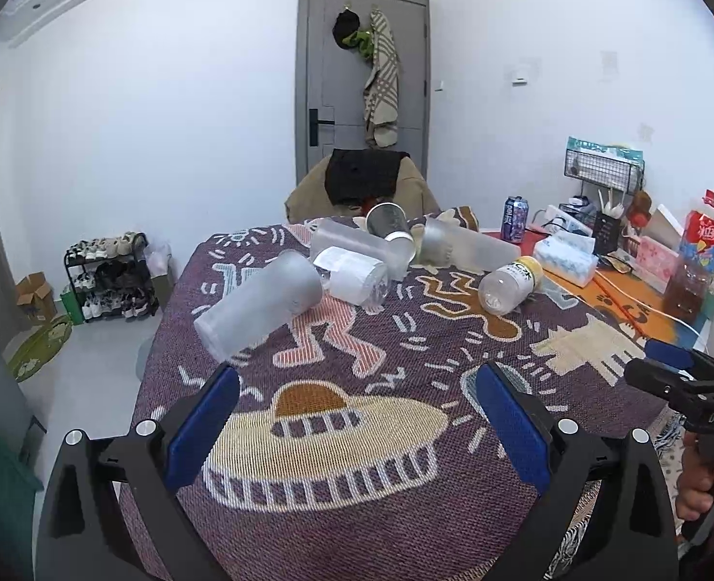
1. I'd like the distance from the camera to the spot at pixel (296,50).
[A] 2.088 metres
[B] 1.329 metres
B
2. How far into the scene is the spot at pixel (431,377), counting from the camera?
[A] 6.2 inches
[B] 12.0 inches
B
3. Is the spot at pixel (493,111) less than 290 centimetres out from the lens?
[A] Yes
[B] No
A
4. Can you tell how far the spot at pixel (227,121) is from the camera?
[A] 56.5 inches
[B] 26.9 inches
A
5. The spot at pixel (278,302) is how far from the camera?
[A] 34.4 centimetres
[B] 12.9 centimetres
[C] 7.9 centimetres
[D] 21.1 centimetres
A
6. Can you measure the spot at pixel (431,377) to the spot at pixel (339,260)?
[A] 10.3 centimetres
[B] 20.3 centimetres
B
